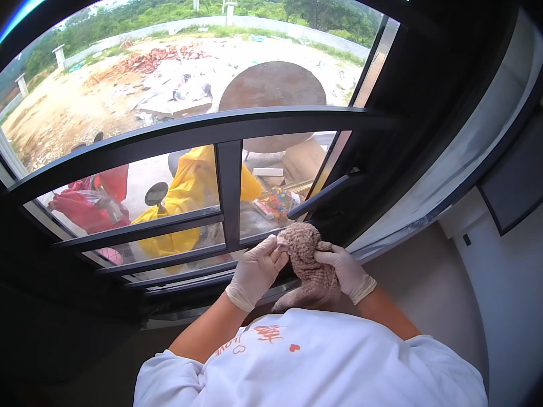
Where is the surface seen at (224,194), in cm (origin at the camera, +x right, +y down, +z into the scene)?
(-5.0, -1.0, 21.9)

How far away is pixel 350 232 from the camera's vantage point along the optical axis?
1.497 ft

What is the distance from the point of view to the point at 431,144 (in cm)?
22.9

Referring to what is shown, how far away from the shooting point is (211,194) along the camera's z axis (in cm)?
108.7

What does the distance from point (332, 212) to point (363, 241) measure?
0.93 metres

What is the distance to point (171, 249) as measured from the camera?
83.2 centimetres

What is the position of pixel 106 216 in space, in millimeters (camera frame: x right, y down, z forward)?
(-1075, 86, 1048)

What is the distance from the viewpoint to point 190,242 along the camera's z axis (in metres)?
0.90

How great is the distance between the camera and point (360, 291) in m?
0.33

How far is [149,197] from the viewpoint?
65.5 centimetres

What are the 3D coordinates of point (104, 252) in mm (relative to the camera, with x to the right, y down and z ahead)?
(-1050, 304, 975)

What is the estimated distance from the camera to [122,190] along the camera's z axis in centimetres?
121.2

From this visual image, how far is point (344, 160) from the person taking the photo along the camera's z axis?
0.29 m
